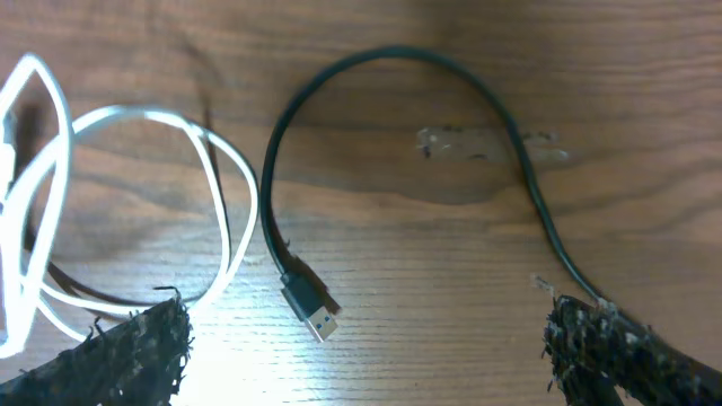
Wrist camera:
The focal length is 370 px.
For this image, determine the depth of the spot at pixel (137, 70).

6.4 in

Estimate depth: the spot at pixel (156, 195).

6.6 in

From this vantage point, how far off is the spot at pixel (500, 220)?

7.4 in

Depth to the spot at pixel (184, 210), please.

6.6 in

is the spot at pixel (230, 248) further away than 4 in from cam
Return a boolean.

true

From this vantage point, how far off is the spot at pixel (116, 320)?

6.6 in

